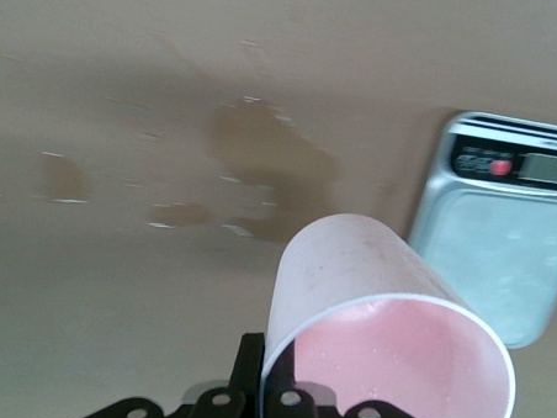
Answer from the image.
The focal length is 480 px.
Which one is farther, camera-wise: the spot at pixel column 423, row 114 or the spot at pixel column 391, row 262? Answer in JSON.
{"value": "spot at pixel column 423, row 114"}
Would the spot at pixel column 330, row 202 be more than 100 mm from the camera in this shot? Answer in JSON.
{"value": true}
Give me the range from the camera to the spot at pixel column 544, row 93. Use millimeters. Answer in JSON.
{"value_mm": 351}
